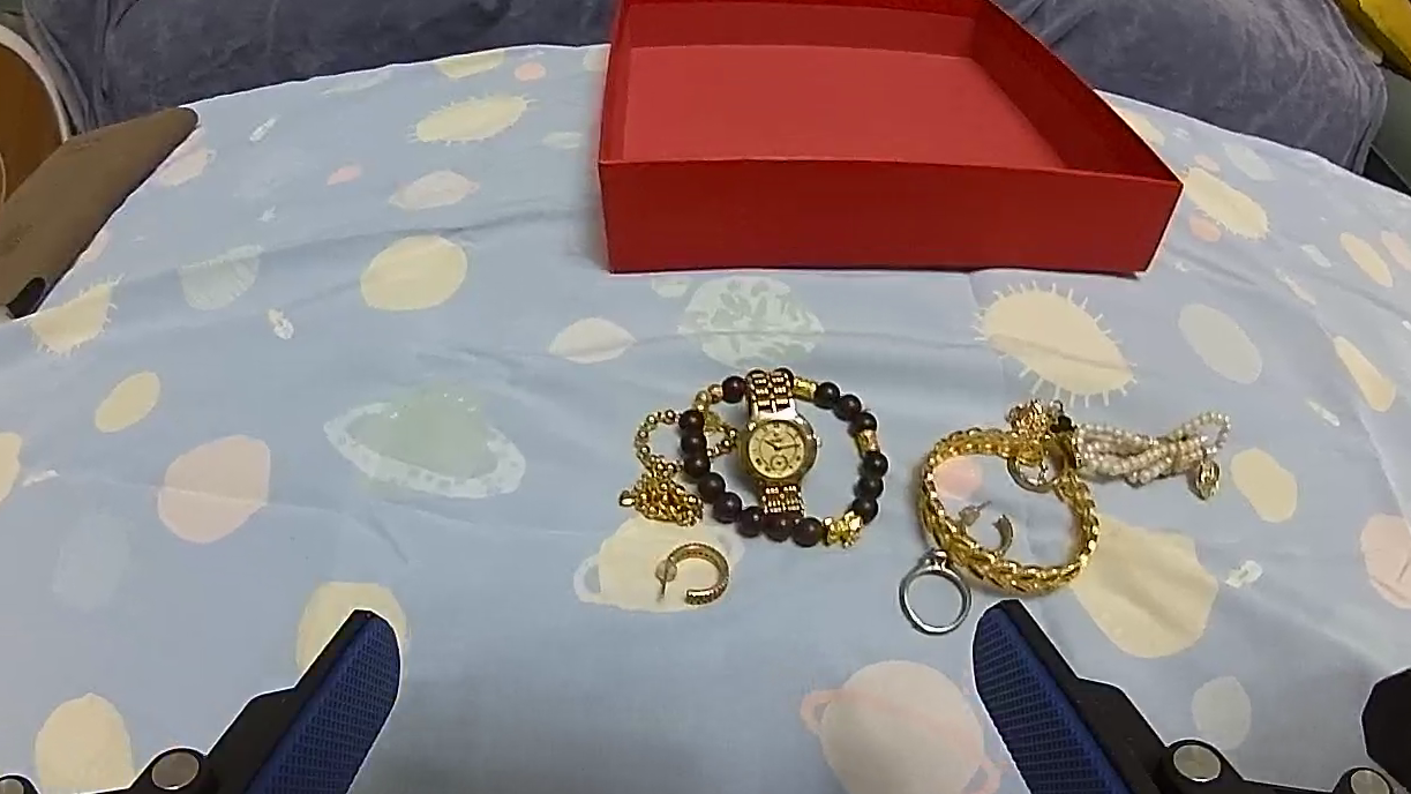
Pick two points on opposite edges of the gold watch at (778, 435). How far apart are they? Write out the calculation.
Actual size ≈ 4.2 cm
Edges: (778, 368), (778, 512)
Apparent size = 512 − 368 = 144 px
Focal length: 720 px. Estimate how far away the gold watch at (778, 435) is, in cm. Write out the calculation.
Distance from the camera = focal length × actual size ÷ apparent size = 720 × 4.2 ÷ 144 = 21.0 cm
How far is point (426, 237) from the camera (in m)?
0.28
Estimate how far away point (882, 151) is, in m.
0.33
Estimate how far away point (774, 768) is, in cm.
15.4
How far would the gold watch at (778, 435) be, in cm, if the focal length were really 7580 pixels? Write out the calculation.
Distance from the camera = focal length × actual size ÷ apparent size = 7580 × 4.2 ÷ 144 = 221.1 cm
